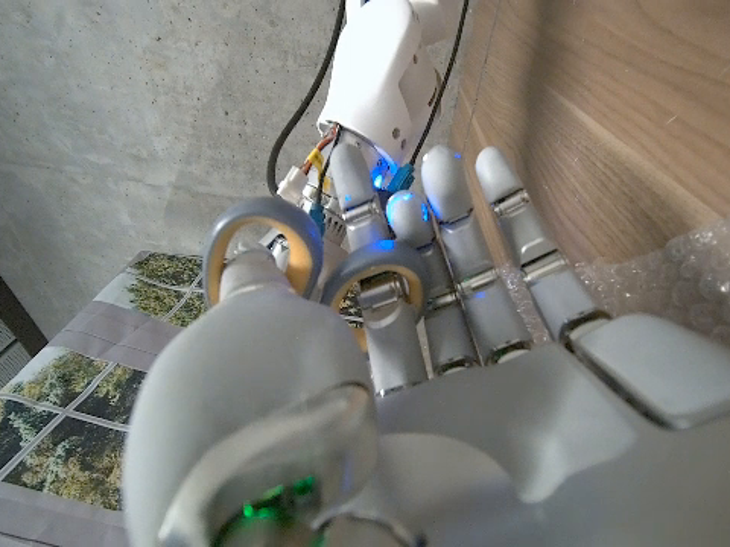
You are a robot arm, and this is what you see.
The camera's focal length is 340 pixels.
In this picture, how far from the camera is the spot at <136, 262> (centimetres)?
103.5 cm.
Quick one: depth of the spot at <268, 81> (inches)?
33.8 in.
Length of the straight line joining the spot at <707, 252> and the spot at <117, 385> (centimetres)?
89.1 cm.
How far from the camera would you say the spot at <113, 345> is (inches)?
31.0 in.
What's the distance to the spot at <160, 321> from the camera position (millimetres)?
876 mm.
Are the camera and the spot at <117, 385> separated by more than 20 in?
Yes.
